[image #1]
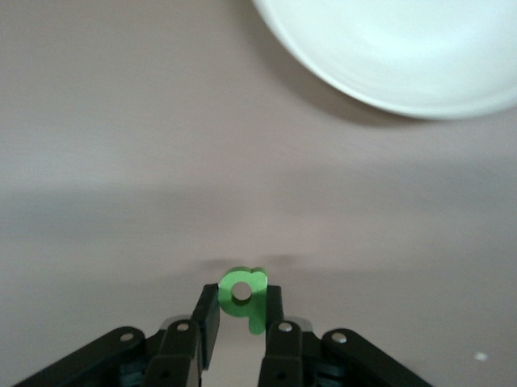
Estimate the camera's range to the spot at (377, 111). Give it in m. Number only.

0.185

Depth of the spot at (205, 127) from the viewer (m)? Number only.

0.185

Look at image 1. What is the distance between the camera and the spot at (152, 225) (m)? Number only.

0.189

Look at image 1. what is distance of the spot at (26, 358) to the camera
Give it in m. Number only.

0.196

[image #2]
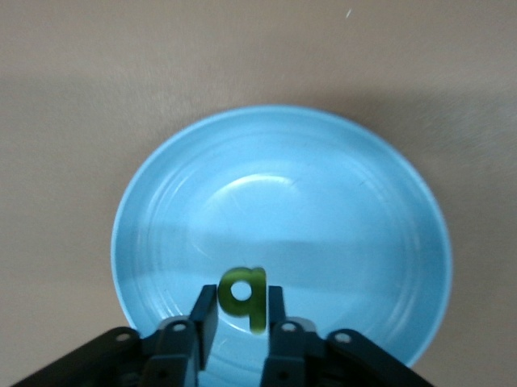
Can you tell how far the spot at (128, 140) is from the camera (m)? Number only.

0.200

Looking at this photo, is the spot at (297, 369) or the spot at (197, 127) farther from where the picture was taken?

spot at (197, 127)

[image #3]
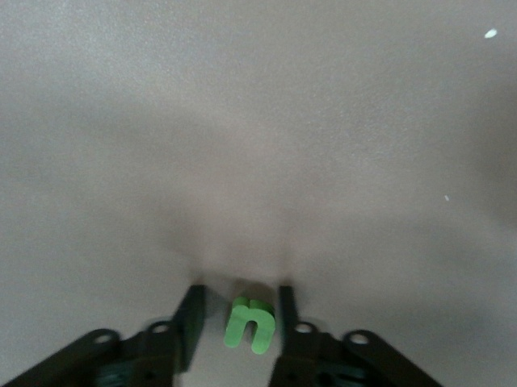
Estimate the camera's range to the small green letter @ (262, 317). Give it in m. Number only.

0.149

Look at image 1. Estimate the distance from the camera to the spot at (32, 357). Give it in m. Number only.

0.196

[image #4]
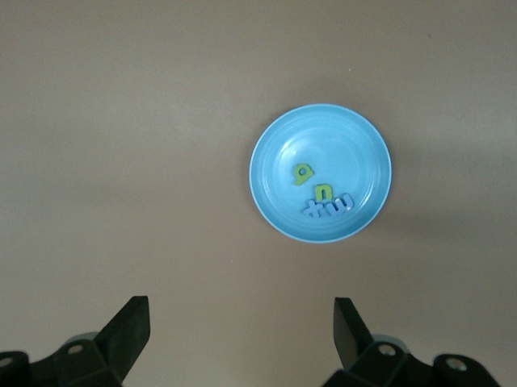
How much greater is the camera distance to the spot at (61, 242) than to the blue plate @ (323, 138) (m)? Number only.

0.098

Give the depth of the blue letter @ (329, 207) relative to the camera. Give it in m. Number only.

0.466

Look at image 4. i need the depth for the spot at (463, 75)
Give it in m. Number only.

0.419

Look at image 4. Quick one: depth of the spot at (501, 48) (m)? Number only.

0.408

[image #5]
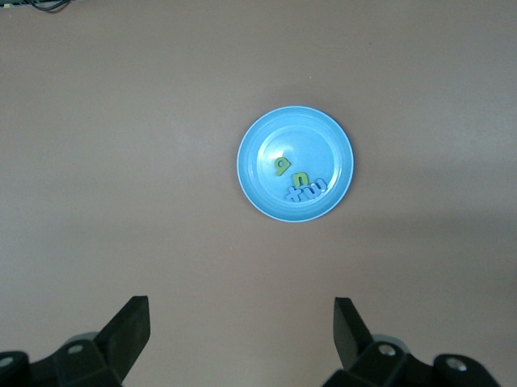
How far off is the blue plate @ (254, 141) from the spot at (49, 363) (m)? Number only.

0.480

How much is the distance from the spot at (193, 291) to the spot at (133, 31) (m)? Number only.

0.512

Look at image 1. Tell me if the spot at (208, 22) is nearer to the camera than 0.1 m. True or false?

false

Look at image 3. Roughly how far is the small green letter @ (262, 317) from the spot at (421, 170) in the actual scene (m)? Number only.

0.103

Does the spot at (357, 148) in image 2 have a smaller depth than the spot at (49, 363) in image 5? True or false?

false

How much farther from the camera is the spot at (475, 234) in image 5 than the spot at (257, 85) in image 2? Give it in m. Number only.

0.345

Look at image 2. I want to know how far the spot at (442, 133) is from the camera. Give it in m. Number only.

0.178

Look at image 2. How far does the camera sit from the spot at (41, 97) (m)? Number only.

0.199

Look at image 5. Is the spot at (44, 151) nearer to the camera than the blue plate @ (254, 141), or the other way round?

blue plate @ (254, 141)

